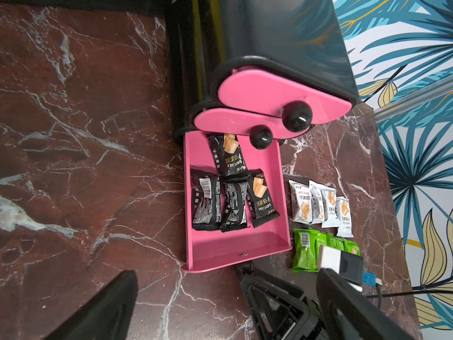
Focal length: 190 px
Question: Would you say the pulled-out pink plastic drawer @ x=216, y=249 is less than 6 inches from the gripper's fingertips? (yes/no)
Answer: No.

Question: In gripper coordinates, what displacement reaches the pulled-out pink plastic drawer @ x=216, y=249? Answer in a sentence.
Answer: Move 0.5 inches to the left, 5.2 inches down and 5.3 inches forward.

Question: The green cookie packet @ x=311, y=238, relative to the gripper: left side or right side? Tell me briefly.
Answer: Right, as far as I can tell.

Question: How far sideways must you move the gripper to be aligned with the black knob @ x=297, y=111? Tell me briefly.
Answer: Approximately 2.9 inches to the right.

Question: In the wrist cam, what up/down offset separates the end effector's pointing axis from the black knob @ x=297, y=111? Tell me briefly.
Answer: 2.0 inches up relative to the gripper axis.

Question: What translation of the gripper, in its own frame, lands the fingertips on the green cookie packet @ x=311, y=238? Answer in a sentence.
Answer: Measured from the fingertips in the end effector's frame, the green cookie packet @ x=311, y=238 lies 6.2 inches to the right, 7.0 inches down and 7.8 inches forward.

